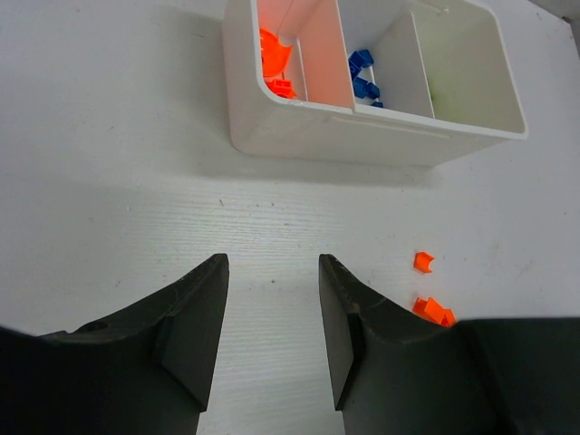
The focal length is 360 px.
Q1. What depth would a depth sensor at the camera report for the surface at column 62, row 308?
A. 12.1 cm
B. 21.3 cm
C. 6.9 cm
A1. B

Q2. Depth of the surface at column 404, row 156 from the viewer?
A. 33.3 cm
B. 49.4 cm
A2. A

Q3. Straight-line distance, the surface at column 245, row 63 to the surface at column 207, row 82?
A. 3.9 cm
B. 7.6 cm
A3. B

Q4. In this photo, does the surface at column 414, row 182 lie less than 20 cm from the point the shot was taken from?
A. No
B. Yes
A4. A

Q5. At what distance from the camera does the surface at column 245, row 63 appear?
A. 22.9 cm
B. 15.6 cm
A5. A

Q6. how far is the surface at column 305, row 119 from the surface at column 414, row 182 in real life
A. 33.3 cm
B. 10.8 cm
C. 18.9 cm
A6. C

